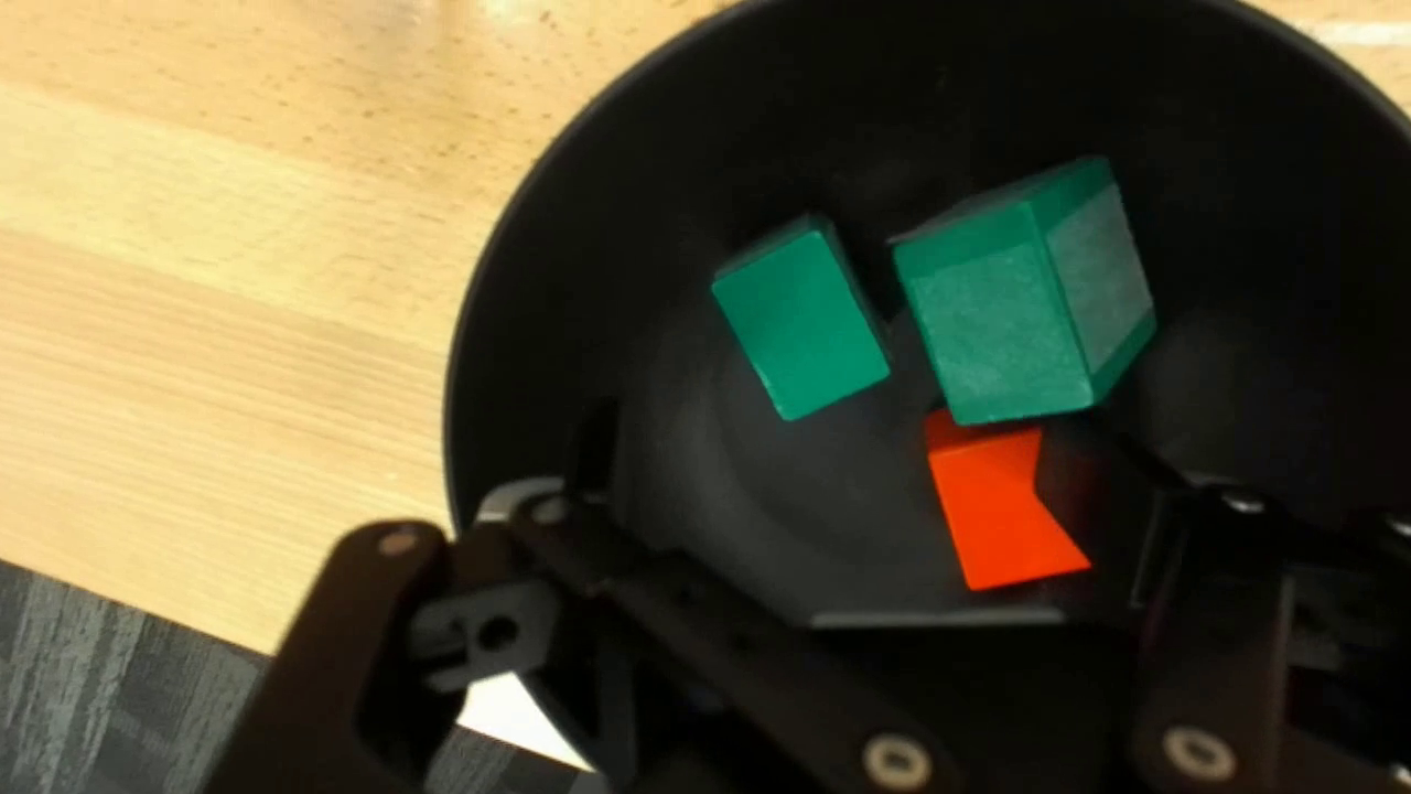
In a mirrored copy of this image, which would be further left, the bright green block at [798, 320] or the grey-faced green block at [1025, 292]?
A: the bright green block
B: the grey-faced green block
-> B: the grey-faced green block
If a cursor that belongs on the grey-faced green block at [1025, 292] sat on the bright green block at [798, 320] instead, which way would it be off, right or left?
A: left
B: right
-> A: left
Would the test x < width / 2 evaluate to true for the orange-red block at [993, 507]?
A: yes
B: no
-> B: no
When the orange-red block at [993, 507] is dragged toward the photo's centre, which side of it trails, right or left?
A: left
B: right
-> B: right
